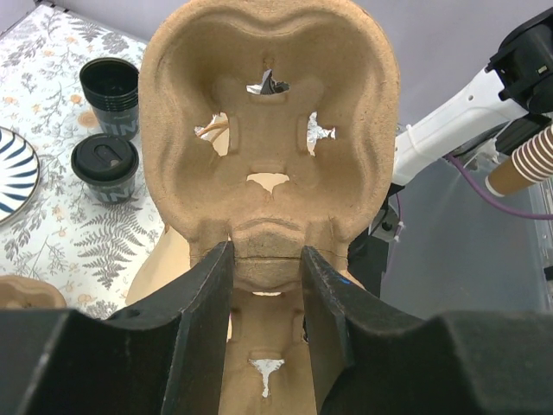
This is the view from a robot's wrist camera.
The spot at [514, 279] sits 0.703 m from the camera.
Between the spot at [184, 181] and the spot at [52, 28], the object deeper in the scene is the spot at [52, 28].
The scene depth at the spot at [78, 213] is 0.536 m.
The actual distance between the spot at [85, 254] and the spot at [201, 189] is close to 0.432 m.
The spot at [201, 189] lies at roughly 0.164 m from the camera.
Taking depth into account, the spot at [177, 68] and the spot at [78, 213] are 0.482 m apart.
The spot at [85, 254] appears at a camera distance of 0.510 m.
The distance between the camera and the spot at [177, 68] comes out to 0.140 m.
